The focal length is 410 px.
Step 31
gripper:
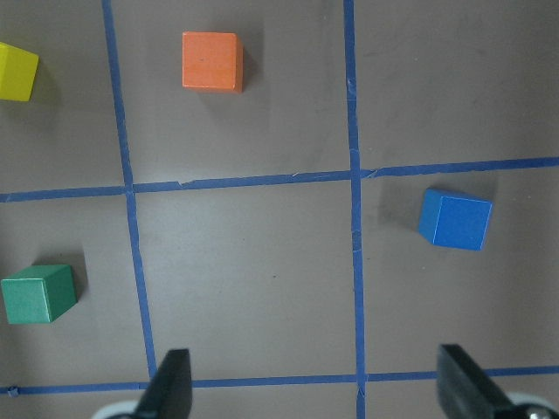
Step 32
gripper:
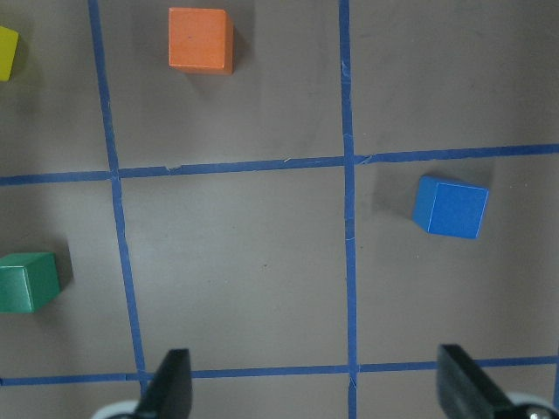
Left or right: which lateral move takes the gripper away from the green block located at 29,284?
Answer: Right
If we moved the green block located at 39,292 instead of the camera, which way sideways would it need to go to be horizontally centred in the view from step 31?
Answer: Right
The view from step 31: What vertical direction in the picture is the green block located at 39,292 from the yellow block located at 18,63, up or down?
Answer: Down
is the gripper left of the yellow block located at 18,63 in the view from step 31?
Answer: No
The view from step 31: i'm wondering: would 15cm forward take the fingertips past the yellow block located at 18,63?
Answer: No
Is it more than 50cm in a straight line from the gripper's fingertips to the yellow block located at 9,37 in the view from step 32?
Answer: No
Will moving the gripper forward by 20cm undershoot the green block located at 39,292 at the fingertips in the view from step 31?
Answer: Yes
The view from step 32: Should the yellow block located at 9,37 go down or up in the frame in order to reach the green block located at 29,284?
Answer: Down
